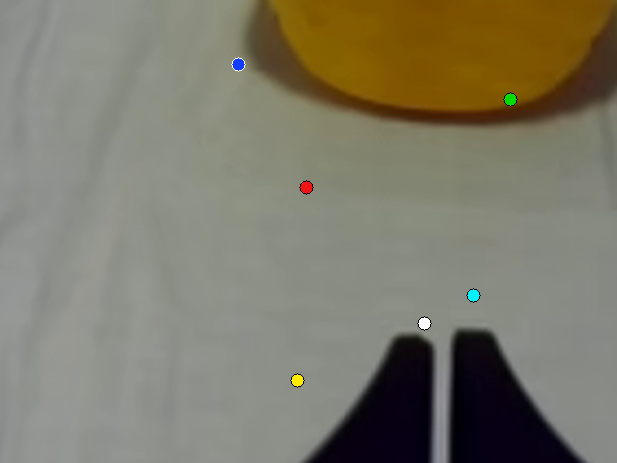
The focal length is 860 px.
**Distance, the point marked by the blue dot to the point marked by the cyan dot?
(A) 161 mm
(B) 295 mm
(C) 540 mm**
A

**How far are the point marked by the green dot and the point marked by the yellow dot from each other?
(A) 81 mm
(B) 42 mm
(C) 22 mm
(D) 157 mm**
D

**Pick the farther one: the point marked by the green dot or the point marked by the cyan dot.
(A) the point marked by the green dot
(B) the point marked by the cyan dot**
A

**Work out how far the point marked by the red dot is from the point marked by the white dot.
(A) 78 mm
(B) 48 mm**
A

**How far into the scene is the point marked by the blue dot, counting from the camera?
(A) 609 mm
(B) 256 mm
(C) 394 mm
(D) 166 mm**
C

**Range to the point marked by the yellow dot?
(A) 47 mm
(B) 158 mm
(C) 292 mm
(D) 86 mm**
C

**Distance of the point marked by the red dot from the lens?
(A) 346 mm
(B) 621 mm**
A

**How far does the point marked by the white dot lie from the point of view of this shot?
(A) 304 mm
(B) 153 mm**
A

